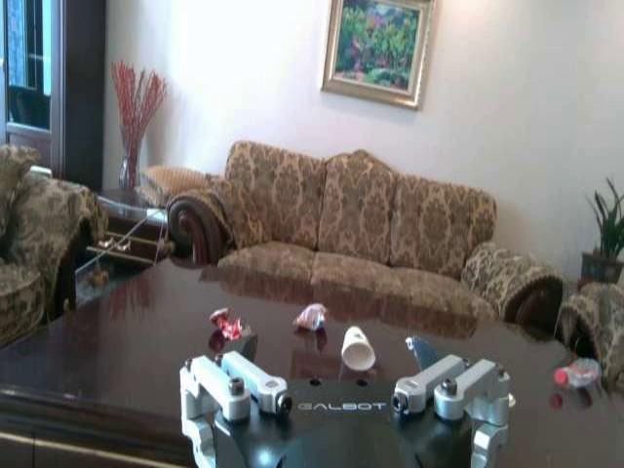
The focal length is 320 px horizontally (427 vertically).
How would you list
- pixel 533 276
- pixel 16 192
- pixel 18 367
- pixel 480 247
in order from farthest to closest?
pixel 480 247 > pixel 533 276 > pixel 16 192 > pixel 18 367

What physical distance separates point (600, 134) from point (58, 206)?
365.4 centimetres

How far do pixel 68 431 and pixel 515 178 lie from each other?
3.021 m

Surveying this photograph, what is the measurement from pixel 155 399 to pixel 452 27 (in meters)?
2.807

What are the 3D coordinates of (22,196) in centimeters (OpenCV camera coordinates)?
(-119.5, -13.1, 127.6)

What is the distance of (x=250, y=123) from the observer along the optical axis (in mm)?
2662

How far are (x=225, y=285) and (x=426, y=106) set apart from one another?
2.096 metres

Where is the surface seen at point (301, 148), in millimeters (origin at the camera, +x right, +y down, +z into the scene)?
(-120, -576, 2672)

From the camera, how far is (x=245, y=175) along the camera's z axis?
2.374 metres

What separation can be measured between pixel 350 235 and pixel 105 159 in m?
2.197

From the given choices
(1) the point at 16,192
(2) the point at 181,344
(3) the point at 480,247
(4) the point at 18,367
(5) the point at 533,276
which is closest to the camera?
(4) the point at 18,367

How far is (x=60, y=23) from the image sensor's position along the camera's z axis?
220.6 cm

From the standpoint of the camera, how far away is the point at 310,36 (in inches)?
101.17

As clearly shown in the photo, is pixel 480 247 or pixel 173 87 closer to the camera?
pixel 480 247

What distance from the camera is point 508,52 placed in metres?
2.520

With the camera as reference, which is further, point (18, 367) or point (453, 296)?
point (453, 296)

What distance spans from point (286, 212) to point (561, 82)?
2.341 meters

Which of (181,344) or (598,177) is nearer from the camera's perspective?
(181,344)

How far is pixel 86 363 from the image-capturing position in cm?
66.5

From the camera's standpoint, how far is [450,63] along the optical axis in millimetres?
2550

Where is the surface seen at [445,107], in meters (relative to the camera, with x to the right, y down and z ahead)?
(1.062, -0.813, 2.592)

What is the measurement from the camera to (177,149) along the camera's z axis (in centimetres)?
270.5

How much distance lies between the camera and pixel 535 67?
2.524 m
